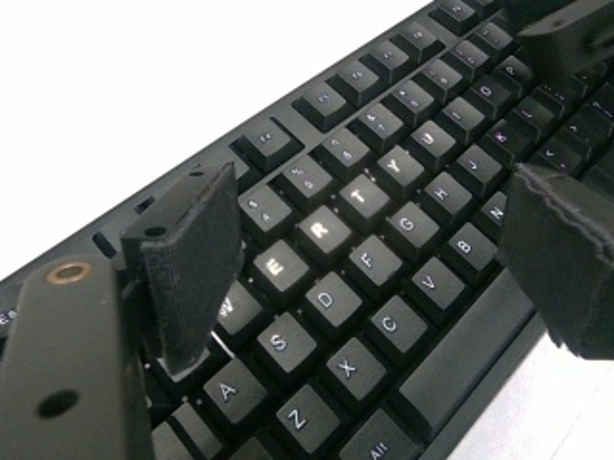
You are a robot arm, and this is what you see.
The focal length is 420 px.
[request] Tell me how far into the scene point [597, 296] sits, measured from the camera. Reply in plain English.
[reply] It's roughly 0.067 m from the lens.
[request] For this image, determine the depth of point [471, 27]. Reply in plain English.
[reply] 0.187 m.
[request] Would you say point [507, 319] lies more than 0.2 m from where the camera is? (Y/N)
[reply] N.
